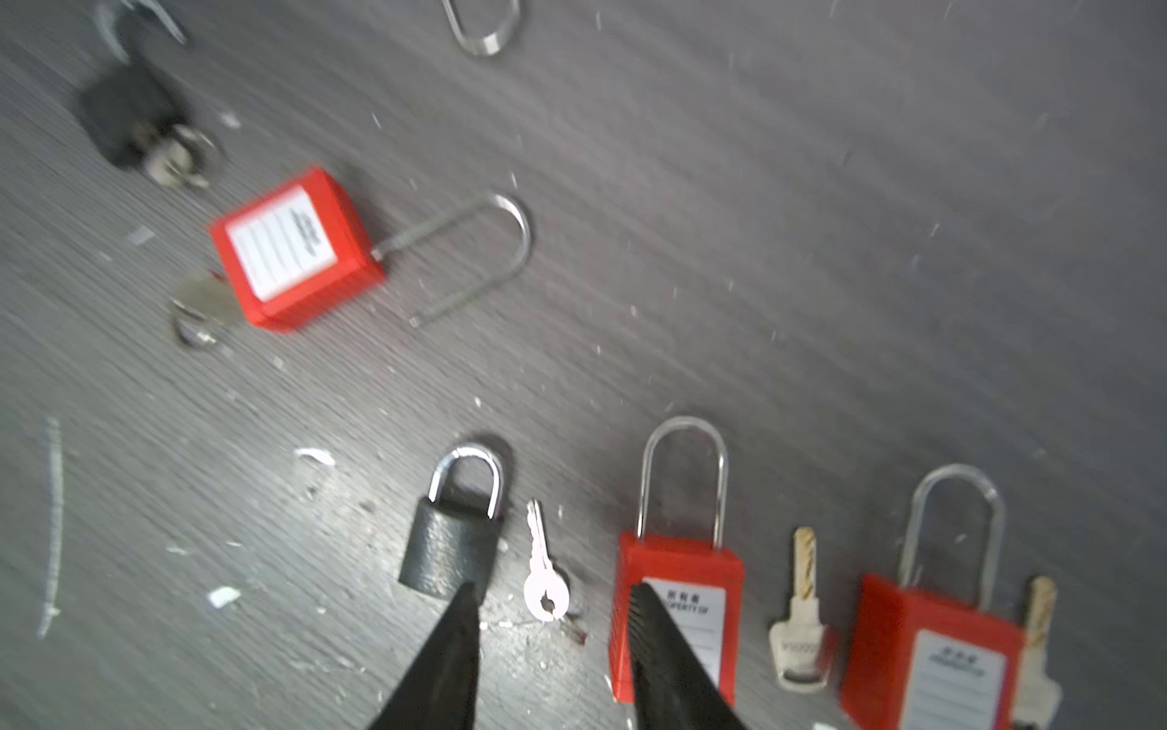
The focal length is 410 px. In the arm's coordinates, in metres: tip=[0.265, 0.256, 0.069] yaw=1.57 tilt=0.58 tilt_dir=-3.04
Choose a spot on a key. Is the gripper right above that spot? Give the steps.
Key: pixel (544, 589)
Spot straight below the gripper: (565, 528)
Offset right in the image ≈ -0.008 m
Offset up in the image ≈ -0.021 m
Image right, in the arm's axes = (cos(yaw), sin(yaw)) = (cos(1.57), sin(1.57)) = (0.001, 1.000)
Image up, in the arm's axes = (-sin(yaw), cos(yaw)) = (-1.000, 0.001)
Move = offset right × image right + offset up × image up = -0.008 × (0.001, 1.000) + (-0.021) × (-1.000, 0.001) = (0.021, -0.008) m
Goal = tip + move = (0.265, 0.256) + (0.021, -0.008) = (0.286, 0.248) m
Distance to move = √(0.021² + (-0.008)²) = 0.022 m
Lined up (within 0.02 m)? 0.022 ≥ 0.02, so no
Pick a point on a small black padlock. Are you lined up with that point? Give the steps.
Small black padlock: pixel (451, 545)
Spot straight below the gripper: (565, 528)
Offset right in the image ≈ -0.039 m
Offset up in the image ≈ -0.003 m
Image right, in the arm's axes = (cos(yaw), sin(yaw)) = (cos(1.57), sin(1.57)) = (0.001, 1.000)
Image up, in the arm's axes = (-sin(yaw), cos(yaw)) = (-1.000, 0.001)
Move = offset right × image right + offset up × image up = -0.039 × (0.001, 1.000) + (-0.003) × (-1.000, 0.001) = (0.003, -0.039) m
Goal = tip + move = (0.265, 0.256) + (0.003, -0.039) = (0.268, 0.217) m
Distance to move = √(0.003² + (-0.039)²) = 0.039 m
Lined up (within 0.02 m)? 0.039 ≥ 0.02, so no
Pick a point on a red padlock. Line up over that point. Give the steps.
Red padlock: pixel (695, 573)
Spot straight below the gripper: (565, 528)
Offset right in the image ≈ 0.043 m
Offset up in the image ≈ -0.009 m
Image right, in the arm's axes = (cos(yaw), sin(yaw)) = (cos(1.57), sin(1.57)) = (0.001, 1.000)
Image up, in the arm's axes = (-sin(yaw), cos(yaw)) = (-1.000, 0.001)
Move = offset right × image right + offset up × image up = 0.043 × (0.001, 1.000) + (-0.009) × (-1.000, 0.001) = (0.009, 0.043) m
Goal = tip + move = (0.265, 0.256) + (0.009, 0.043) = (0.274, 0.299) m
Distance to move = √(0.009² + 0.043²) = 0.044 m
Lined up before the move (within 0.02 m)? 0.044 ≥ 0.02, so no
